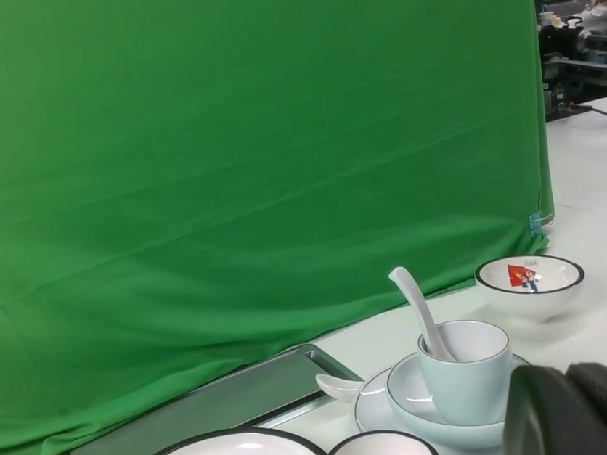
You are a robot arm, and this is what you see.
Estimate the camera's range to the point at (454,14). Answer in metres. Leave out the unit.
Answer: 0.78
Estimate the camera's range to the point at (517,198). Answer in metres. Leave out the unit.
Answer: 0.89
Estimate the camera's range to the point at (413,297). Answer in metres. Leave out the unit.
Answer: 0.54
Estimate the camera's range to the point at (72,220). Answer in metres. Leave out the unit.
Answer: 0.61
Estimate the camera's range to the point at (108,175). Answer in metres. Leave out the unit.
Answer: 0.62
